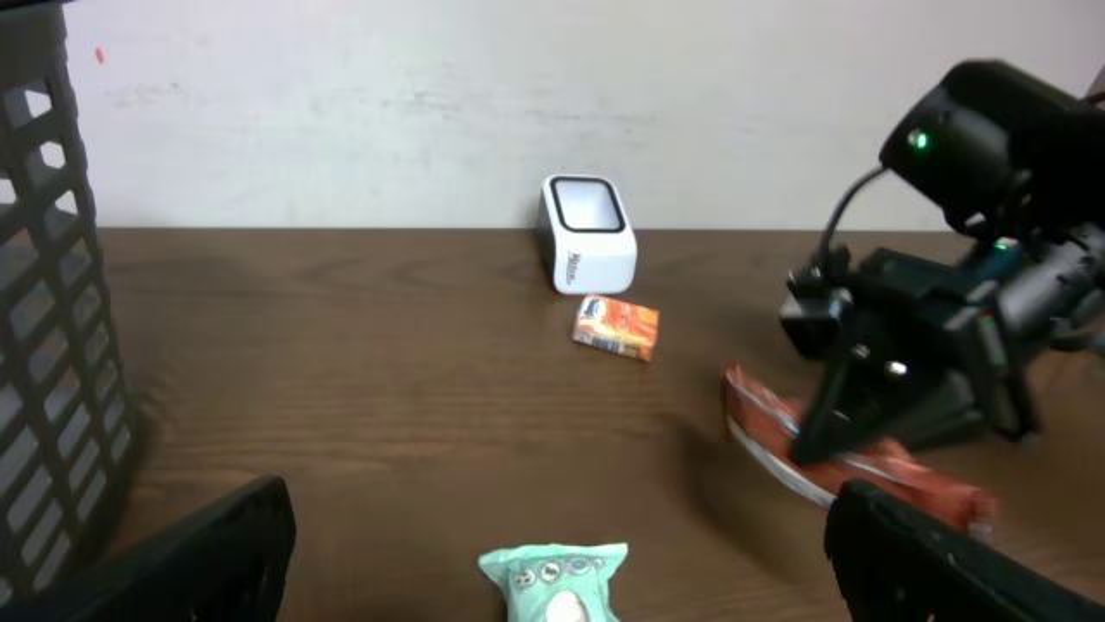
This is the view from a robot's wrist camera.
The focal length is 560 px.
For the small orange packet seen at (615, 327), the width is 0.076 metres.
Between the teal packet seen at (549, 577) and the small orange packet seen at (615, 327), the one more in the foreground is the teal packet.
